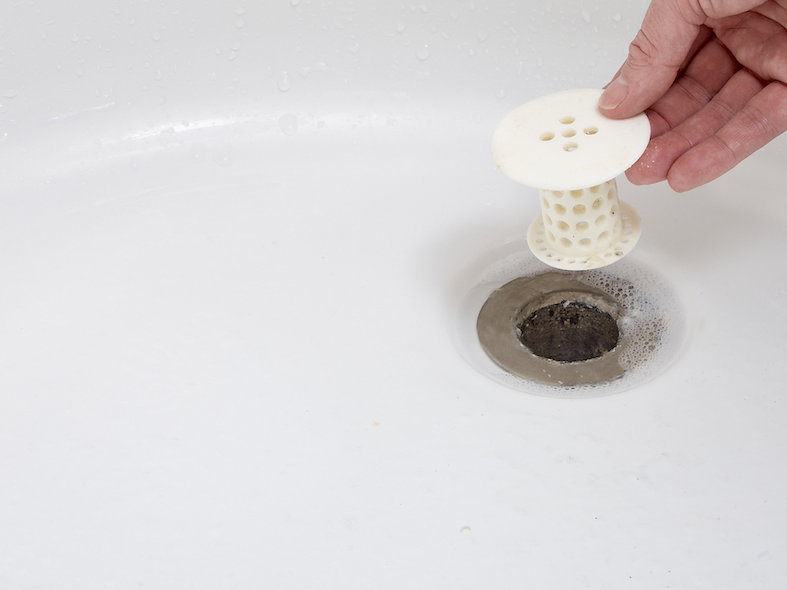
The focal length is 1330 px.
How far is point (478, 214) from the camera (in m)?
0.58
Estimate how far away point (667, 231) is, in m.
0.57
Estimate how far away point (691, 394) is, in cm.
49.2
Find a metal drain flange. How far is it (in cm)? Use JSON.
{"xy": [523, 308], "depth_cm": 54.2}
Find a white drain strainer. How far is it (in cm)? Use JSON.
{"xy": [574, 176], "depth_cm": 45.2}
